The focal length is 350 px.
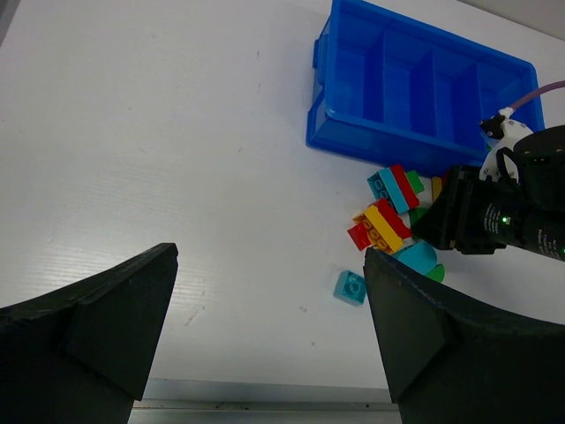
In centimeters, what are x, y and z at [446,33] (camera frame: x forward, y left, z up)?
(49.9, -23.8, 26.5)

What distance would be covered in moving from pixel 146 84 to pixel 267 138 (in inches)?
6.52

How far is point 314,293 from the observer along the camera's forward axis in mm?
418

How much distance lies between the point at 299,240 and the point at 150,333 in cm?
31.7

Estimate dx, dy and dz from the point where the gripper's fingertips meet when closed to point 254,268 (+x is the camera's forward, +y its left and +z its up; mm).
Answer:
(257, 26, -45)

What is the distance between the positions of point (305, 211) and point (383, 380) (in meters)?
0.224

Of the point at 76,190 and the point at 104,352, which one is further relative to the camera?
the point at 76,190

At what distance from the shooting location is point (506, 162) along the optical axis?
0.372m

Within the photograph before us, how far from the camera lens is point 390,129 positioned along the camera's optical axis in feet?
1.394

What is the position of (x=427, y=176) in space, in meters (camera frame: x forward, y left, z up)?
(0.521, -0.219, 0.059)

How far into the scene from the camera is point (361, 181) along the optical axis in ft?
1.587

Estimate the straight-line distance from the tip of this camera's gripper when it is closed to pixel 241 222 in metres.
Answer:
0.271

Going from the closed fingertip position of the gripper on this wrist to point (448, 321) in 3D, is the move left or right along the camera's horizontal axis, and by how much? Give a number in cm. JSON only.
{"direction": "right", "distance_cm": 4.2}

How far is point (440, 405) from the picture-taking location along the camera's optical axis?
7.9cm

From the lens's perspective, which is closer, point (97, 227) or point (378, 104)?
point (97, 227)

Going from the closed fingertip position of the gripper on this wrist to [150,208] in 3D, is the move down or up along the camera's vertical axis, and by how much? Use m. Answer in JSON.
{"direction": "up", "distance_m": 0.025}

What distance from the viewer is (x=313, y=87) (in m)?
0.505

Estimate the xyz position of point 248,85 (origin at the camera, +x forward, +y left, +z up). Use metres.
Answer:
(0.475, 0.047, 0.178)

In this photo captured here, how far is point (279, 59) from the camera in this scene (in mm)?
503

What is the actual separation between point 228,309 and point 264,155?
19.7 centimetres

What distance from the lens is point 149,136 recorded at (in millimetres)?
415

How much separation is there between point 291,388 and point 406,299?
329 mm

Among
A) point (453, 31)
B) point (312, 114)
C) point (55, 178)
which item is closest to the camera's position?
point (55, 178)

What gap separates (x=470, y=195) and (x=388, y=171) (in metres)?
0.112

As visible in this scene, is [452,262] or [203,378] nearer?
[203,378]

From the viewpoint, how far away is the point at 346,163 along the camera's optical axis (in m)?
0.485

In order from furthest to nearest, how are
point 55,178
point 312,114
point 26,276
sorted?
1. point 312,114
2. point 55,178
3. point 26,276
